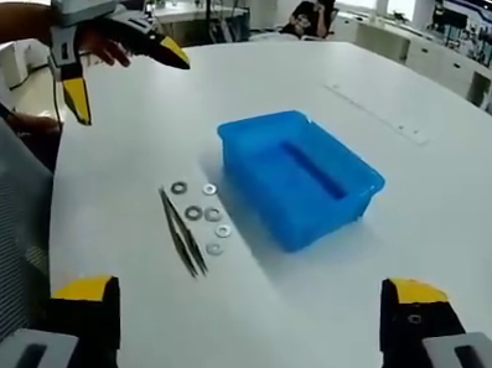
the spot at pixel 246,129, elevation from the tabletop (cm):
4.3
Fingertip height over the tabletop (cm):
8.6
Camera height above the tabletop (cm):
21.2
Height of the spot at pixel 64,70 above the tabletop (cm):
14.6
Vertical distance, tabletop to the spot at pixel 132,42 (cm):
15.7
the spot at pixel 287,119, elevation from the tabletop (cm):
4.3
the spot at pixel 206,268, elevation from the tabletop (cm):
0.0
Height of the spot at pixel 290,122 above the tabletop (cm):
3.8
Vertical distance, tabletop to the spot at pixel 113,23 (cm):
18.0
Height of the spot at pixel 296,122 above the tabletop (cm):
4.0
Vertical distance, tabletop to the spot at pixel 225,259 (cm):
0.0
